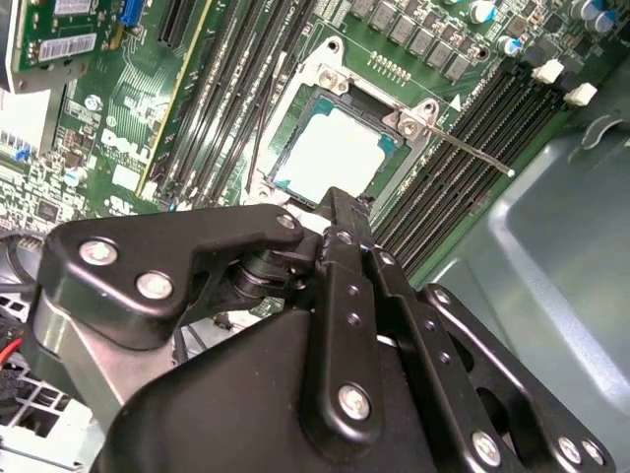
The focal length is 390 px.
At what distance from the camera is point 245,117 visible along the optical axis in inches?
7.75

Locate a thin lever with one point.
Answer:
[472,152]

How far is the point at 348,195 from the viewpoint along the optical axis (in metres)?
0.164

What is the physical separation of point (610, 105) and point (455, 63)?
7.3 cm

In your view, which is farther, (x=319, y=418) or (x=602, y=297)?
(x=602, y=297)

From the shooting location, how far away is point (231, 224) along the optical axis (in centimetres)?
9.7

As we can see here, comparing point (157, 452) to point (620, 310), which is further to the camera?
point (620, 310)

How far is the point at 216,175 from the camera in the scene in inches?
8.40

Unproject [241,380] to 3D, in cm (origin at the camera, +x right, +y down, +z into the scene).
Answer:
(-1.2, 2.4, 6.3)

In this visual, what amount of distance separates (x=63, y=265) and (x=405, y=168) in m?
0.176

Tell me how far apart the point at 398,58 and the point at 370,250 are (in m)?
0.104

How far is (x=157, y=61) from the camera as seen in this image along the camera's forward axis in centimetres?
18.7

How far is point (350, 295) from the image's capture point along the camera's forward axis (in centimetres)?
9.0

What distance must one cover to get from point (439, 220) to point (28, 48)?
7.72 inches

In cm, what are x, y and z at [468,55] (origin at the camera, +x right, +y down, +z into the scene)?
(7.2, -8.3, 17.9)

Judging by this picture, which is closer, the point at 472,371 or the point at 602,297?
the point at 472,371

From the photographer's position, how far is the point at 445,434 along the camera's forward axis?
6.7 centimetres

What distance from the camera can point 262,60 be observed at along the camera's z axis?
183 mm
